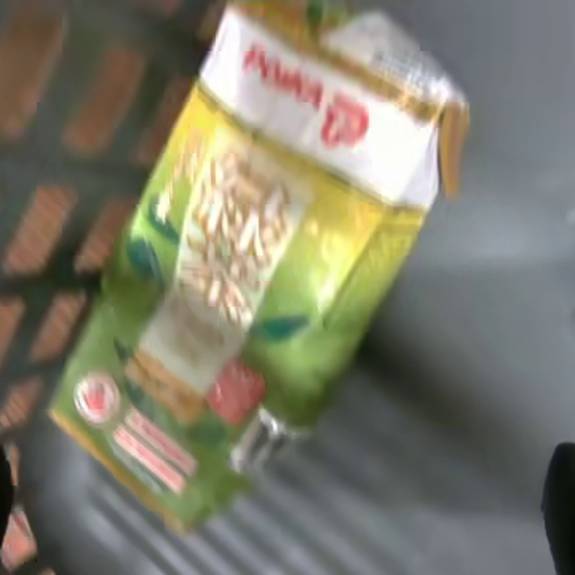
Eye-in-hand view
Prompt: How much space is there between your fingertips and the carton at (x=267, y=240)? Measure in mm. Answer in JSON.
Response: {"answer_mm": 49}

